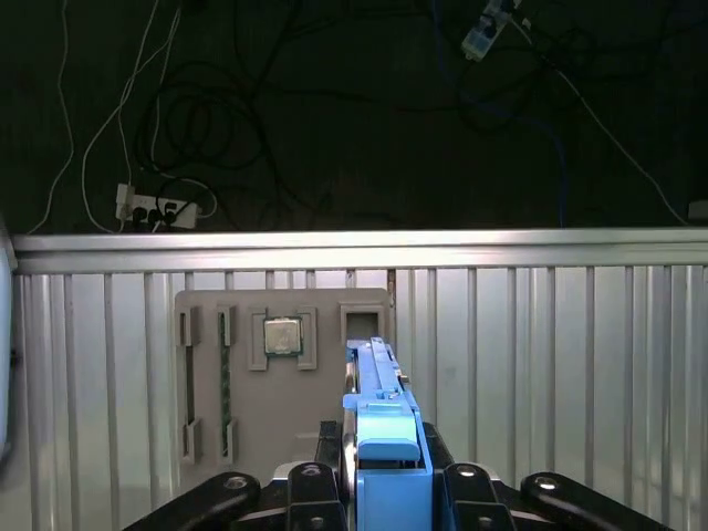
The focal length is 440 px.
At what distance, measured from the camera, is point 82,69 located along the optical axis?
1.257 meters

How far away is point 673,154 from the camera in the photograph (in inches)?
50.68

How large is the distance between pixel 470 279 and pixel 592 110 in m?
1.127

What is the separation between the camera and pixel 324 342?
424 mm

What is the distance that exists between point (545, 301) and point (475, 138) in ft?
3.090

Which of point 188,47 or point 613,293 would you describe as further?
point 188,47

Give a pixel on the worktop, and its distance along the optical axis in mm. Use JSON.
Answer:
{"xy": [531, 366], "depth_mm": 439}

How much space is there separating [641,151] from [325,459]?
150.3cm

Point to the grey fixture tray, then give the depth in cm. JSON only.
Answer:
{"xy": [289, 410], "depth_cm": 42.6}

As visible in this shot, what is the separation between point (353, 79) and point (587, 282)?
1.018m

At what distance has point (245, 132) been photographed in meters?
1.256

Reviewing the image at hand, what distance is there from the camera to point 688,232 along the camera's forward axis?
435mm

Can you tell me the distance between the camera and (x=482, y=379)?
438 mm

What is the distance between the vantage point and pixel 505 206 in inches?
50.33

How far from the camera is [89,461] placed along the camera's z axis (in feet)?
1.422

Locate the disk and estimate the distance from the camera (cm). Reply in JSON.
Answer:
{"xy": [375, 377], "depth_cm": 17.4}

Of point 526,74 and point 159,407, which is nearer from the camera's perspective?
point 159,407

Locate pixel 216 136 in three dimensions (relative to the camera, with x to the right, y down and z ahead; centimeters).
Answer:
(-39.7, -38.8, 125.7)

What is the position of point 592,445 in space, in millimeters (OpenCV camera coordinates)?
(243, 177, 441)
